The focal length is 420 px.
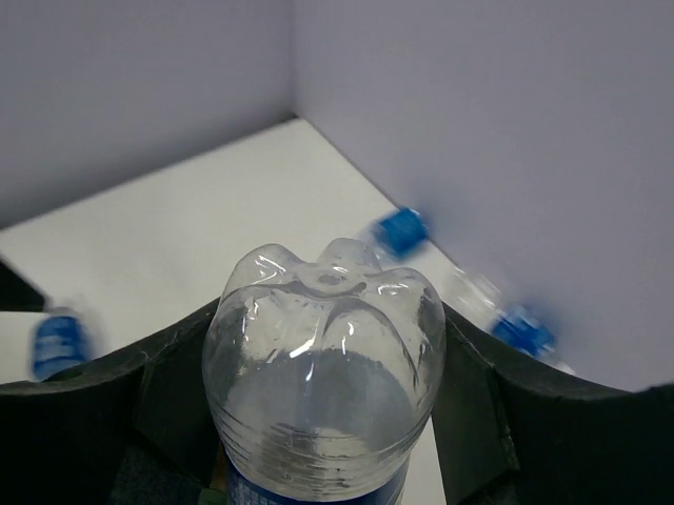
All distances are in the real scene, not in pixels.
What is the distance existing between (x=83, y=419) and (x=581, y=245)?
0.510 m

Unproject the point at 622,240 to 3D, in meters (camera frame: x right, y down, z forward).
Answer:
(0.284, -0.009, 0.421)

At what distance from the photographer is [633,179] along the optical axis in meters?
0.387

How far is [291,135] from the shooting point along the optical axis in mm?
898

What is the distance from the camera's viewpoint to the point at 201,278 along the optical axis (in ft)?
2.183

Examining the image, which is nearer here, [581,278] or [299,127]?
[581,278]

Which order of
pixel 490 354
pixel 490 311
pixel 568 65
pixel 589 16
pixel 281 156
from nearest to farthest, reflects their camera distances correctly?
pixel 490 354 < pixel 589 16 < pixel 568 65 < pixel 490 311 < pixel 281 156

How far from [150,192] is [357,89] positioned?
0.436m

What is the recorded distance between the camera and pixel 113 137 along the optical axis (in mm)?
774

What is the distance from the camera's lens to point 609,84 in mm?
371

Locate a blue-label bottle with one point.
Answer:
(328, 337)

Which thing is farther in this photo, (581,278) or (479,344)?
(581,278)

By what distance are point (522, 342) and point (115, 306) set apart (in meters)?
0.596

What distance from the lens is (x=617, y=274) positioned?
0.441 meters

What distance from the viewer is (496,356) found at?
8.8cm

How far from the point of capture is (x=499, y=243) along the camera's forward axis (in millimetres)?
578

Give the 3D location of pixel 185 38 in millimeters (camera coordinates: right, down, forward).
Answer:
(-288, -379, 735)

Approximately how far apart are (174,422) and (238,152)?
83.3 cm
